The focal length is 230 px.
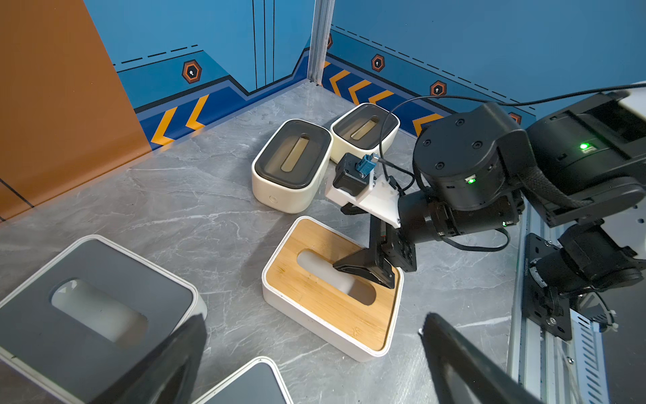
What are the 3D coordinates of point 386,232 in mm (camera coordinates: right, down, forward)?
(82, 37, 263)

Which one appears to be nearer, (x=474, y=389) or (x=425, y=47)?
(x=474, y=389)

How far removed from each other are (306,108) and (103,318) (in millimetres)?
610

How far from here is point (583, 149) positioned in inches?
6.91

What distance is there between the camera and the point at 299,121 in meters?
0.504

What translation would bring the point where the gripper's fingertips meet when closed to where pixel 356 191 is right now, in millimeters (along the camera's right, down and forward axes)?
(42, -57, 143)

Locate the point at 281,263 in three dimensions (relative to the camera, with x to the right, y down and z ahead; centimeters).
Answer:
(-4.7, 8.4, 31.2)

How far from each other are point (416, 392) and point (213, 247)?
34.9 cm

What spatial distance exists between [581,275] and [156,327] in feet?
2.037

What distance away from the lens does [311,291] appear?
11.65 inches

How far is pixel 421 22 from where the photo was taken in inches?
23.25

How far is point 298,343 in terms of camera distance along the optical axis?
1.013ft

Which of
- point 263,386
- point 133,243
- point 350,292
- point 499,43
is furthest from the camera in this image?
point 499,43

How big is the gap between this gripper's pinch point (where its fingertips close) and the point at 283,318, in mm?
259

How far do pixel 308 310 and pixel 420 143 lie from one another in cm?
22.0

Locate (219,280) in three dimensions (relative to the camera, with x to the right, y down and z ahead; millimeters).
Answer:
(-146, 116, 342)

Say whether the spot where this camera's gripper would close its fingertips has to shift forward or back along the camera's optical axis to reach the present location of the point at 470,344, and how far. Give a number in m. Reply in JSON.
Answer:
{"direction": "back", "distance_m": 0.020}

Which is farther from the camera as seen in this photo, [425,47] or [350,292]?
[425,47]

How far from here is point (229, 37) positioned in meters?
0.524

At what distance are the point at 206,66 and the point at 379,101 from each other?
53.4 centimetres

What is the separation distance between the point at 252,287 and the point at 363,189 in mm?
226

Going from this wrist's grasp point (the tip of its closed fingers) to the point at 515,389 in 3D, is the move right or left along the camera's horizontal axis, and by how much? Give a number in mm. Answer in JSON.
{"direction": "right", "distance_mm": 52}

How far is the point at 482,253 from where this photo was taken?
1.466ft

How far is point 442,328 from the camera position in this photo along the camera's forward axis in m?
0.084

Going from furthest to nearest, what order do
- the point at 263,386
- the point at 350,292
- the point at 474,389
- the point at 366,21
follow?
1. the point at 366,21
2. the point at 350,292
3. the point at 263,386
4. the point at 474,389

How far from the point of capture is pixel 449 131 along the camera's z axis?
0.645ft

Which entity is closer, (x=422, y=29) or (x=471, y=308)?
(x=471, y=308)
